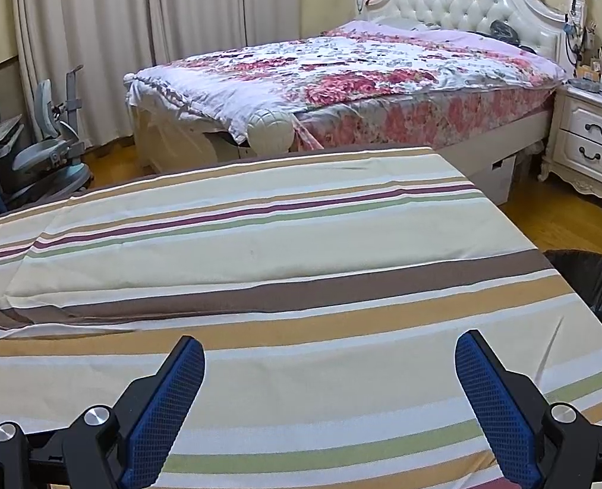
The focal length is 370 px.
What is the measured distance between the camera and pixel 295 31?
9.955 feet

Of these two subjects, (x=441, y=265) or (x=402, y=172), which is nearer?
(x=441, y=265)

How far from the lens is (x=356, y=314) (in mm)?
251

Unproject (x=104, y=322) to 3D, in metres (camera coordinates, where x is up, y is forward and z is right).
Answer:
(-0.063, 0.263, -0.161)

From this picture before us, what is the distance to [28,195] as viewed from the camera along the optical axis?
1.92m

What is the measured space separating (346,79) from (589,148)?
139.5cm

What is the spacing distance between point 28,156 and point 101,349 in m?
2.29

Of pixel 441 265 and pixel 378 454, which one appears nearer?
pixel 378 454

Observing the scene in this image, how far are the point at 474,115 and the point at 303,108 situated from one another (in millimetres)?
691

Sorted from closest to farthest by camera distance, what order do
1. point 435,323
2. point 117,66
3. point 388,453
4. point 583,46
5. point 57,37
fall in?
point 388,453 < point 435,323 < point 583,46 < point 57,37 < point 117,66

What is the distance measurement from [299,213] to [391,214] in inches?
3.64

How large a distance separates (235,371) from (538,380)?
0.637 feet

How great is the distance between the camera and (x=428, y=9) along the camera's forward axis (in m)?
2.11

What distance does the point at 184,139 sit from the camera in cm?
120.2

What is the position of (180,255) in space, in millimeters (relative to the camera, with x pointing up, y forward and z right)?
(-10, 329, -113)

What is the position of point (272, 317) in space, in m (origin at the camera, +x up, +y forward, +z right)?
(-0.052, 0.256, -0.021)

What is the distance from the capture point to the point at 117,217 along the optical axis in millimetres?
403

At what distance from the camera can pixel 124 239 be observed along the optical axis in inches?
14.24

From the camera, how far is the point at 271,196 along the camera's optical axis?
40.1cm

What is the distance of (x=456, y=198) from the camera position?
362 millimetres

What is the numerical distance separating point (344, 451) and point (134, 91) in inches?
82.87

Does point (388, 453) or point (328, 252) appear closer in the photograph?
point (388, 453)

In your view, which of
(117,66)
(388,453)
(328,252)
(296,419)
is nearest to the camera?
(388,453)
